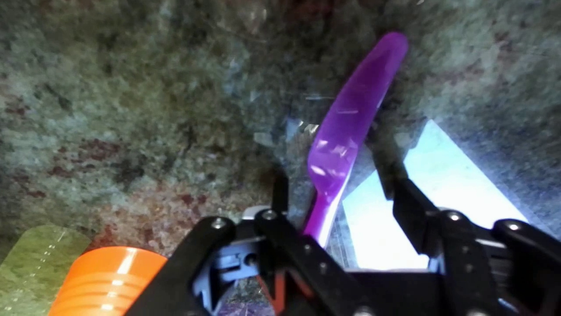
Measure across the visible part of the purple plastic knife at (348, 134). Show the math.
True span ~ 2.1 cm
Edge pixels: (321, 123), (364, 141)
Span in the image = sqrt((364 - 321)**2 + (141 - 123)**2) = 47 px
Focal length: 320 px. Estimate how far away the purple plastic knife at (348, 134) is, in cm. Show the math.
Distance = focal length * true span / span in the image = 320 * 2.1 / 47 = 14.3 cm
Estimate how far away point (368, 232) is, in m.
0.189
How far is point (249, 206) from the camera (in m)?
0.174
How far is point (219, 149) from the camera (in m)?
0.155
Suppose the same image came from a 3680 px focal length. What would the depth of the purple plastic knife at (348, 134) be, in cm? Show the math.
Distance = focal length * true span / span in the image = 3680 * 2.1 / 47 = 164.4 cm
